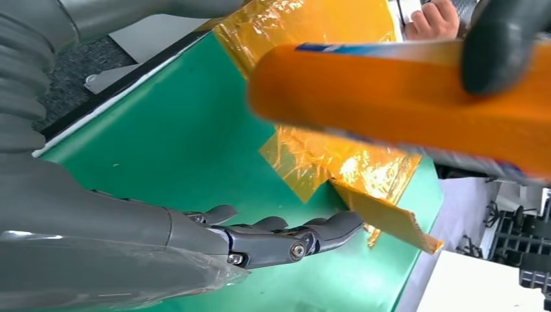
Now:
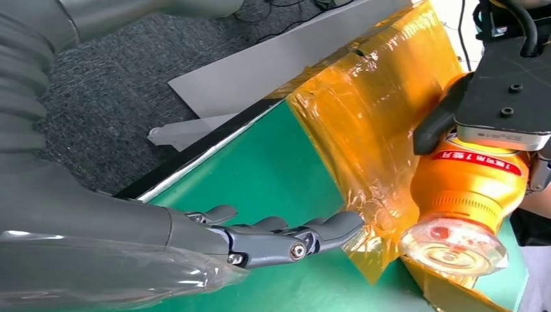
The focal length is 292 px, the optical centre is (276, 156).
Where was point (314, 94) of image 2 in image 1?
[240, 27]
